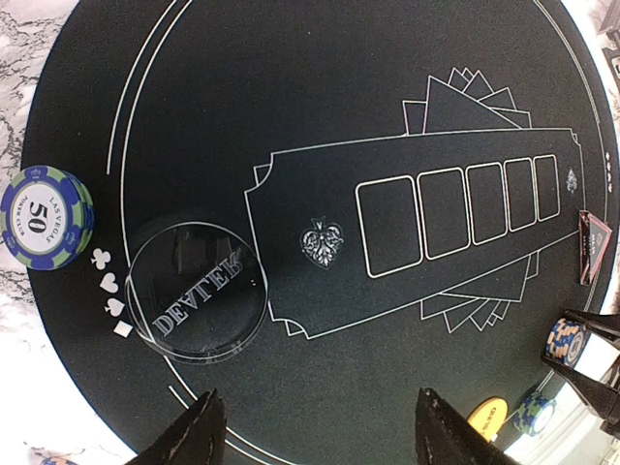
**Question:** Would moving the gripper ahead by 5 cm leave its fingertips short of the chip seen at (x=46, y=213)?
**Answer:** nope

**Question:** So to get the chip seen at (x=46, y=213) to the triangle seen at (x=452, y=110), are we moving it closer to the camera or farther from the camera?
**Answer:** farther

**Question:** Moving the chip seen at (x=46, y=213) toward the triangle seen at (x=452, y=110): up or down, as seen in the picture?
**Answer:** up

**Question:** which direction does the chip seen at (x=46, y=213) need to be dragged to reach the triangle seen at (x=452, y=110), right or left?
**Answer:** right

